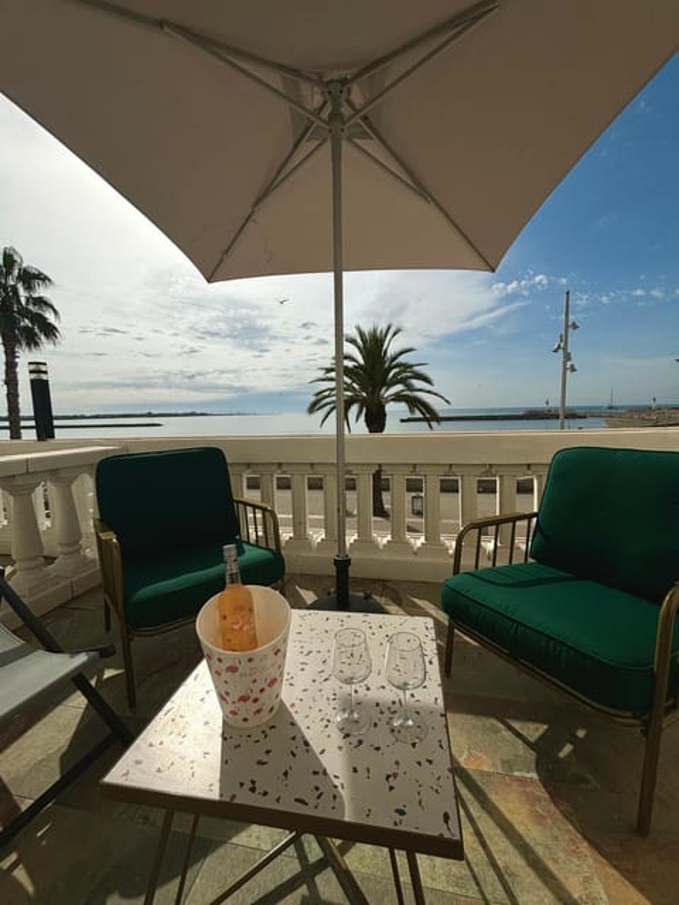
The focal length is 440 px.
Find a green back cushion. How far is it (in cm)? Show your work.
Pixel: (167, 499)
Opposite edges: (96, 497), (232, 502)
Size in pixels = √((232 - 96)² + (502 - 497)²) = 136 px
True size ≈ 54.9 cm
Depth = focal length × true size / size in pixels = 440 × 54.9 / 136 = 177.6 cm
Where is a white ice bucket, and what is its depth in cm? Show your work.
Pixel: (248, 668)
Opposite edges: (242, 727), (253, 586)
Size in pixels = √((253 - 242)² + (727 - 586)²) = 141 px
True size ≈ 24.9 cm
Depth = focal length × true size / size in pixels = 440 × 24.9 / 141 = 77.7 cm
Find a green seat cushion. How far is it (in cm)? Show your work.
Pixel: (190, 581)
Opposite edges: (125, 600), (280, 555)
Size in pixels = √((280 - 125)² + (600 - 555)²) = 161 px
True size ≈ 52.3 cm
Depth = focal length × true size / size in pixels = 440 × 52.3 / 161 = 142.9 cm
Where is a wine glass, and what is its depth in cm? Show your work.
Pixel: (406, 680)
Opposite edges: (403, 632), (409, 743)
Size in pixels = √((409 - 403)² + (743 - 632)²) = 111 px
True size ≈ 20.7 cm
Depth = focal length × true size / size in pixels = 440 × 20.7 / 111 = 82.1 cm
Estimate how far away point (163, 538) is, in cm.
173.2
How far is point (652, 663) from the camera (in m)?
0.934
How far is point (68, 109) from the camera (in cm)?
126.2
